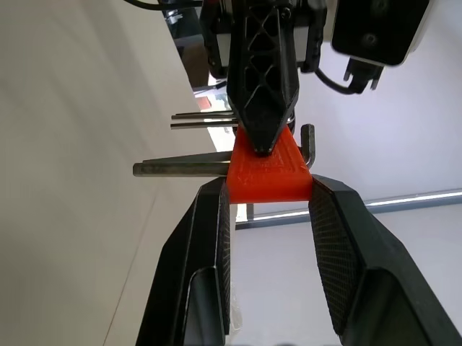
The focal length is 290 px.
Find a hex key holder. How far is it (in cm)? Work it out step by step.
Position in the image: (266, 174)
Edges: (229, 166), (304, 162)
Size in pixels = √((304 − 229)² + (166 − 162)²) = 75 px
Physical size ≈ 2.6 cm
Depth = focal length × physical size ÷ size in pixels = 290 × 2.6 ÷ 75 = 10.1 cm
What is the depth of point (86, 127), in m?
0.290
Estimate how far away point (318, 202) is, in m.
0.084
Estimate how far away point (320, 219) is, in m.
0.082
